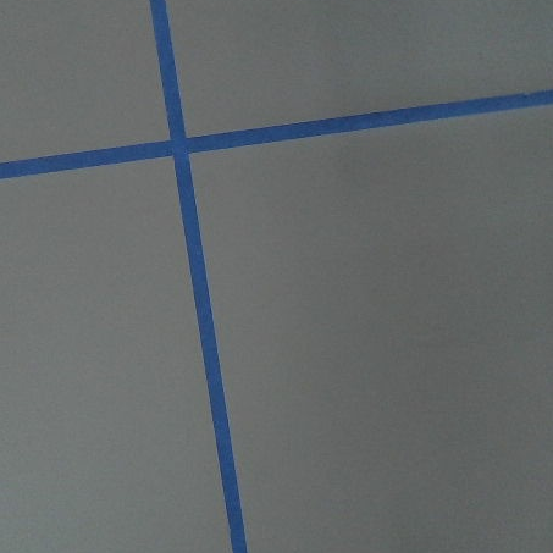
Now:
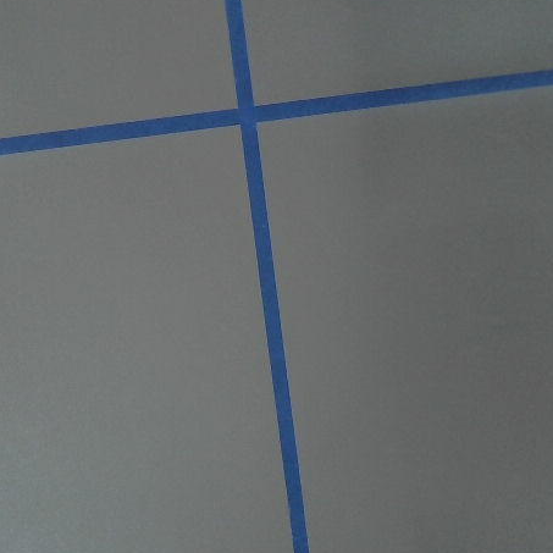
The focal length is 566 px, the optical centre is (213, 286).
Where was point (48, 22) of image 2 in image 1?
out of view
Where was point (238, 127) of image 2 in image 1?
[171, 158]
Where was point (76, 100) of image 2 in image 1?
[11, 133]
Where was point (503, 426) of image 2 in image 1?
[428, 435]
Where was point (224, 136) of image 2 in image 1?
[157, 166]
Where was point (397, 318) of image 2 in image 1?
[327, 336]
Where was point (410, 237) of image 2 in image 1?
[337, 260]
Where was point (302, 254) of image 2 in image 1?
[235, 278]
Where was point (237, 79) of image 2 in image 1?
[169, 112]
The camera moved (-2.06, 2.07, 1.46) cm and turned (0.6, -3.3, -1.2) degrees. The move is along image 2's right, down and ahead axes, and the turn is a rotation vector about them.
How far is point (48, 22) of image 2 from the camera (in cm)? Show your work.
Match in image 1: out of view, so can't triangulate
Depth ≈ 35.9 cm
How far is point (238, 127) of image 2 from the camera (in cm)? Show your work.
Match in image 1: (171, 158)
Lens distortion: small
Corrected for the turn = (171, 158) rotated by (-0.6, 3.3, 1.2) degrees = (206, 164)
Parallax in y = 164 − 127 = 37 px
Pixels from centre = 164 − 286 = -122 px
Depth = (focal length × move down − pixels from centre × move ahead) / parallax = (566 × 2.07 − (-122) × 1.46) / 37 = (1171.62 − (-178.12)) / 37 = 1349.74 / 37 = 36.5 cm
